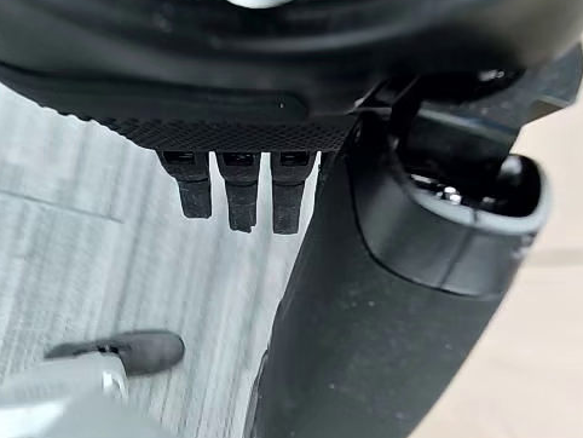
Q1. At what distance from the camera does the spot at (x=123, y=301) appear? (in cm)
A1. 55.7 cm

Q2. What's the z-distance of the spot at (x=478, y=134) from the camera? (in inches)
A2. 2.2 in

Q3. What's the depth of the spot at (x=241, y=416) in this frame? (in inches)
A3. 23.4 in

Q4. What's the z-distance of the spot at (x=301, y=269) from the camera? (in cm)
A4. 6.7 cm

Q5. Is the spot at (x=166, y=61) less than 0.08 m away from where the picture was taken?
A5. yep

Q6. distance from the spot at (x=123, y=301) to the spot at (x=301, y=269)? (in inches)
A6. 22.4 in

